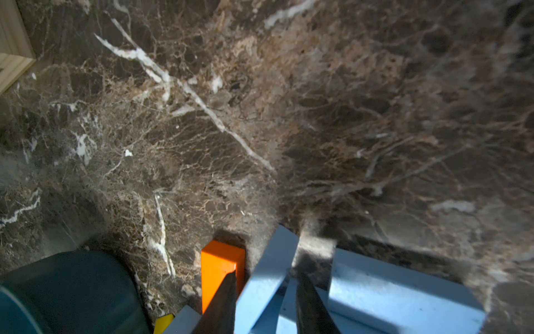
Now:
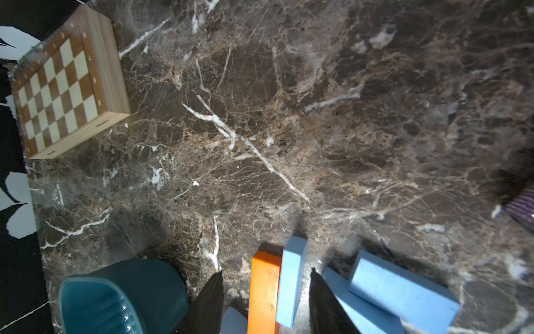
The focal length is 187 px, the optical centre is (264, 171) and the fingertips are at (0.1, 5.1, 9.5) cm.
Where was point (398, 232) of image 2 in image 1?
[402, 213]
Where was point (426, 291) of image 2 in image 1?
[435, 300]
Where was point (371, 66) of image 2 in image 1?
out of view
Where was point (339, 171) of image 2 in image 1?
[317, 124]
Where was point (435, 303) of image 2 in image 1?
[448, 313]
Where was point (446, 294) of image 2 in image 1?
[465, 300]
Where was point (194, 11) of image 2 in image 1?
out of view
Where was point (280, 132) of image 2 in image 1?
[230, 67]
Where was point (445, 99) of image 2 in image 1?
out of view
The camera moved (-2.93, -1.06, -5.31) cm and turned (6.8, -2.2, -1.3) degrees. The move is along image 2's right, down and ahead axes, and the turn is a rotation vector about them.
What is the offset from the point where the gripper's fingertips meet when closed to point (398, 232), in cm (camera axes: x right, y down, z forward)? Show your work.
Match in image 1: (402, 213)
Lens distortion: small
Without the rotation = (402, 213) rotated by (-6.8, 2.2, 1.3) degrees = (417, 242)
Disparity in x = 417 - 398 = 19 px
Pixels from centre = 417 - 264 = 153 px
Depth = (focal length · move right - pixels from centre · move ahead) / disparity = (187 · (-2.93) - 153 · (-5.31)) / 19 = (-547.91 - (-812.43)) / 19 = 264.52 / 19 = 13.9 cm
Right of the camera ≈ 10.0 cm
Down from the camera ≈ 4.2 cm
Offset = (right, down, depth) - fingertips = (10.0, 4.2, 13.9) - (0.1, 5.1, 9.5) = (9.9, -0.9, 4.4) cm
Between the fingers? no
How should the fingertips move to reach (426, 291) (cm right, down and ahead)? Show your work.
Match in image 1: (435, 300)
Lens distortion: small
Without the rotation = (435, 300) rotated by (-6.8, 2.2, 1.3) degrees = (464, 347)
Disparity in y = 347 - 291 = 56 px
Pixels from centre = 347 - 171 = 176 px
Depth = (focal length · move down - pixels from centre · move ahead) / disparity = (187 · (-1.06) - 176 · (-5.31)) / 56 = (-198.22 - (-934.56)) / 56 = 736.34 / 56 = 13.1 cm
Right of the camera ≈ 11.4 cm
Down from the camera ≈ 7.8 cm
Offset = (right, down, depth) - fingertips = (11.4, 7.8, 13.1) - (0.1, 5.1, 9.5) = (11.3, 2.7, 3.6) cm
Between the fingers? no
